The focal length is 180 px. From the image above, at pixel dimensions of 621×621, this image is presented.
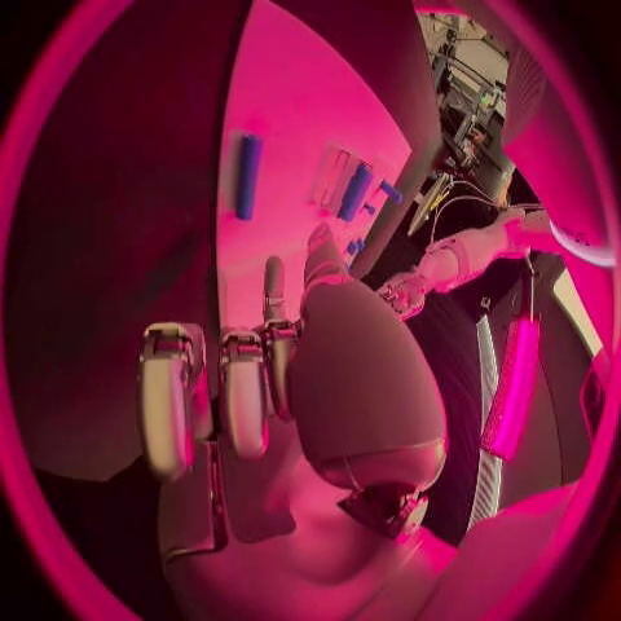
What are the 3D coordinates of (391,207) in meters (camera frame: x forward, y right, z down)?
(0.439, 0.245, -0.234)

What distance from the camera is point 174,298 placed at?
0.430ft

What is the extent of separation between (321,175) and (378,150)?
0.393ft

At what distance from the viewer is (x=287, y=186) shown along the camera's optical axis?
0.149m

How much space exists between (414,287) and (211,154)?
0.438 m

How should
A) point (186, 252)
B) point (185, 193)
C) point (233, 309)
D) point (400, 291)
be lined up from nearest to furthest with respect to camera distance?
point (185, 193)
point (186, 252)
point (233, 309)
point (400, 291)

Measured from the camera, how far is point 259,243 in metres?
0.172

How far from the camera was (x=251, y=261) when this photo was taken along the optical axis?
18.0 cm

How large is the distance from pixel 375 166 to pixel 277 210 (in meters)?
0.182

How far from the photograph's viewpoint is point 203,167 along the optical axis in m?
0.090

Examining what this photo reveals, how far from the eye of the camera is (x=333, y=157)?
0.497ft

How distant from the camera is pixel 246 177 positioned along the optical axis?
0.100 m

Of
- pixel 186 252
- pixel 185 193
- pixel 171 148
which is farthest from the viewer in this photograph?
pixel 186 252

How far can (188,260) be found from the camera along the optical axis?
124 mm

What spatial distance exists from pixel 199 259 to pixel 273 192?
0.266ft

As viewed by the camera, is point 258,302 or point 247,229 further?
point 258,302

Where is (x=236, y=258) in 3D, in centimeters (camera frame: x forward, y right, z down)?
(16.0, -6.9, -4.0)

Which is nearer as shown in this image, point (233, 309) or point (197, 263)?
point (197, 263)

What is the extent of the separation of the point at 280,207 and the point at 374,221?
1.109ft

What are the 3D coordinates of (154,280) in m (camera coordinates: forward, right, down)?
(0.107, -0.121, -0.018)

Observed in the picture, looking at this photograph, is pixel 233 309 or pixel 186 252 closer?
pixel 186 252

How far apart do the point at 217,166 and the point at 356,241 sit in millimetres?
326

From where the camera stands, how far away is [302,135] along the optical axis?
0.394 feet
